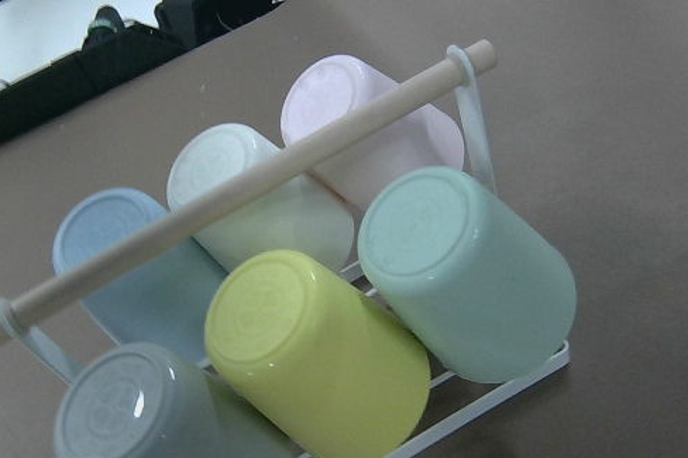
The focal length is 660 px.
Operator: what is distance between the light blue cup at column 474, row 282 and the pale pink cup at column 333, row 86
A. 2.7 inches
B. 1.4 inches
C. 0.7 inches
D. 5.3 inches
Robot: D.
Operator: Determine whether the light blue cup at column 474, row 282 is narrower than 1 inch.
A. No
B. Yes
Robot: A.
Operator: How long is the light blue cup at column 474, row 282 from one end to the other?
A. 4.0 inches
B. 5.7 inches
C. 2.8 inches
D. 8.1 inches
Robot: A.
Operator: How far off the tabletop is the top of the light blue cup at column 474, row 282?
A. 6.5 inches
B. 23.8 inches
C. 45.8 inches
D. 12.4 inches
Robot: A.
